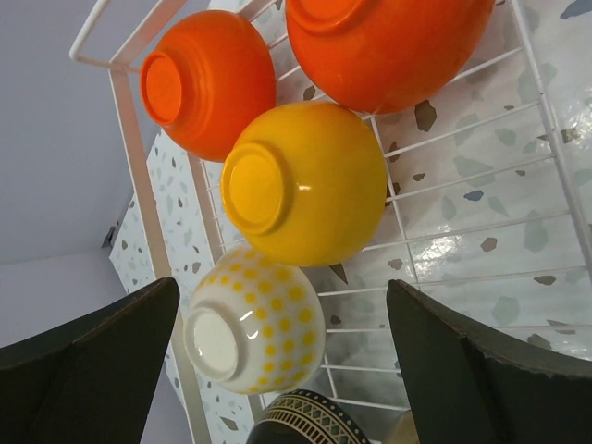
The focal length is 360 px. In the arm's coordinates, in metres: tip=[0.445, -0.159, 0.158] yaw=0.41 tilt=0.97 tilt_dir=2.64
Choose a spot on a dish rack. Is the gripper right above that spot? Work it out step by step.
Dish rack: pixel (416, 244)
Where the gripper would land: (420, 240)
Gap right in the image: about -0.003 m
Gap up in the image: about -0.003 m
Image right, in the arm's axes = (cos(yaw), sin(yaw)) = (cos(0.41), sin(0.41)) = (0.917, 0.399)
Image up, in the arm's axes = (-sin(yaw), cos(yaw)) = (-0.399, 0.917)
Move = gap right * image right + gap up * image up = -0.003 * (0.917, 0.399) + (-0.003) * (-0.399, 0.917) = (-0.002, -0.004) m
Goal = tip + move = (0.445, -0.159) + (-0.002, -0.004) = (0.443, -0.163) m
Length of the move = sqrt((-0.002)^2 + (-0.004)^2) = 0.004 m
Lined up (within 0.02 m)? 0.004 < 0.02, so yes
